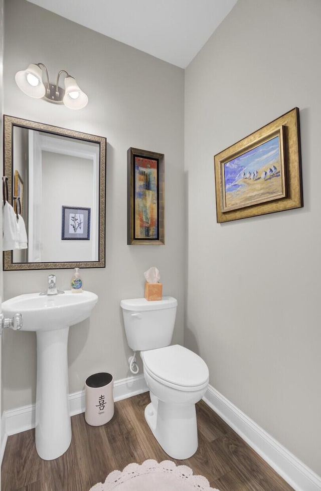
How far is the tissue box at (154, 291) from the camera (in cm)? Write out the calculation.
Edge pixels: (153, 283), (153, 301)
Actual size ~ 13.3 cm
Size in pixels = 301 - 283 = 18 px
Focal length ~ 250 px
Distance = focal length * actual size / size in pixels = 250 * 13.3 / 18 = 184.7 cm
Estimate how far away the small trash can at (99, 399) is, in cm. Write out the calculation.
Edge pixels: (99, 372), (99, 426)
Actual size ~ 34.6 cm
Size in pixels = 426 - 372 = 54 px
Distance = focal length * actual size / size in pixels = 250 * 34.6 / 54 = 160.2 cm
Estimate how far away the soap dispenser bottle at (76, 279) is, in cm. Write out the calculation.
Edge pixels: (76, 267), (76, 293)
Actual size ~ 16.5 cm
Size in pixels = 293 - 267 = 26 px
Distance = focal length * actual size / size in pixels = 250 * 16.5 / 26 = 158.7 cm
